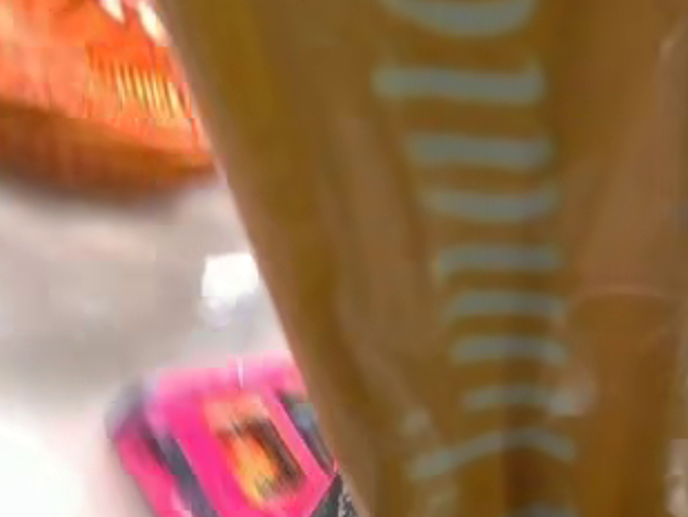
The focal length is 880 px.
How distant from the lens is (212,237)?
1.253ft

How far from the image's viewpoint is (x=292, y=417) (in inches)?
12.24

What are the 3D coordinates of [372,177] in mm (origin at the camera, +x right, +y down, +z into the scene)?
(2, -5, 53)

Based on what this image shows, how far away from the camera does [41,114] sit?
33.0 cm

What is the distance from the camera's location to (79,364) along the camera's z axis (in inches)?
11.53

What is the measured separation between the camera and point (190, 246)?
369 mm

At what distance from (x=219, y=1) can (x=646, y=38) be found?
24 millimetres

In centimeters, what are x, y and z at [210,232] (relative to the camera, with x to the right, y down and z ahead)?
(-5.5, -1.0, 38.2)

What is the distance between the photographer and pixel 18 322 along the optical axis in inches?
11.49

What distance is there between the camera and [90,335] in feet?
1.001

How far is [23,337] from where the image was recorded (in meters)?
0.288

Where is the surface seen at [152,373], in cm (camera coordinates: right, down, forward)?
(-6.5, 4.0, 30.9)

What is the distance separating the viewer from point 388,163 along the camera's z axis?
0.172 feet
